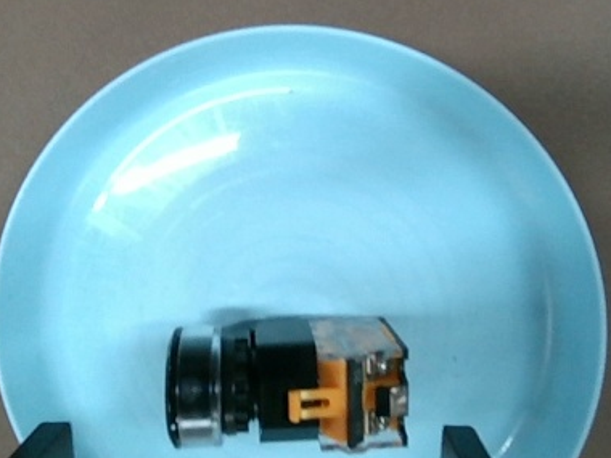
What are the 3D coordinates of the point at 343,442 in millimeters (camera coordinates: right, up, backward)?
(10, -58, -170)

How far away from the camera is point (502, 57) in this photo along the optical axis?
190mm

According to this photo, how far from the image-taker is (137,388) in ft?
0.680

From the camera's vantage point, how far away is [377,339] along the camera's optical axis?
17.7 centimetres

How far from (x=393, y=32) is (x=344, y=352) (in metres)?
0.098

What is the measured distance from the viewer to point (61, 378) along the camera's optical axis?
206mm

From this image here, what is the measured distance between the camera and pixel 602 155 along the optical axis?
19.2cm

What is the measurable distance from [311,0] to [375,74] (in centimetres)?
3.3

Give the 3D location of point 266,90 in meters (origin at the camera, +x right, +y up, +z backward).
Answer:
(-0.012, 0.041, -0.187)

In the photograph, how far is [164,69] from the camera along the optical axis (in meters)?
0.182

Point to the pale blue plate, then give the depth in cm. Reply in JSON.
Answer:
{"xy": [261, 121], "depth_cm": 19.1}

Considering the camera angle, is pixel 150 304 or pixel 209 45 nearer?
pixel 209 45

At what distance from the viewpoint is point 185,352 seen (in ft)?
0.572

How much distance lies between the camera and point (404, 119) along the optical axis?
0.609ft

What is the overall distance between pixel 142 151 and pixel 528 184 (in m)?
0.116

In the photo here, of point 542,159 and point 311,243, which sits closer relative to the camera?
point 542,159

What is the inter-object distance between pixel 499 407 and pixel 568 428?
0.83 inches
